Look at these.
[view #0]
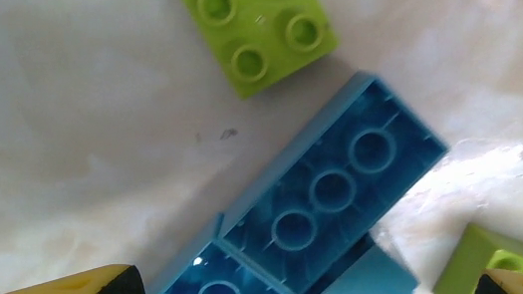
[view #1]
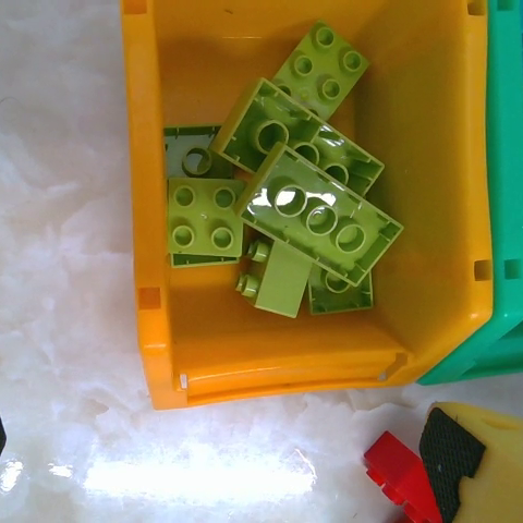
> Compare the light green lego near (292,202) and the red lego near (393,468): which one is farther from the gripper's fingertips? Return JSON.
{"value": "red lego"}
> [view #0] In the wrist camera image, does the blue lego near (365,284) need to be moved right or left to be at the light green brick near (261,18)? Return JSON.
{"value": "left"}
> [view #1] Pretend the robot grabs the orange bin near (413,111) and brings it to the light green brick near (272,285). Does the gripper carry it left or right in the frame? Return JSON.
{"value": "left"}
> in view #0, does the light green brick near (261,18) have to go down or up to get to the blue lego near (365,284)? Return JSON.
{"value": "down"}
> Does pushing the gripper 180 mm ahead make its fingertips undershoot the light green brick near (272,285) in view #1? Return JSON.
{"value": false}
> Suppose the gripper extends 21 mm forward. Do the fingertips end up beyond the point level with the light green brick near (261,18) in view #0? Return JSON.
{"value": false}
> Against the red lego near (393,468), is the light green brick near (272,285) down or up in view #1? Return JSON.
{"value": "up"}
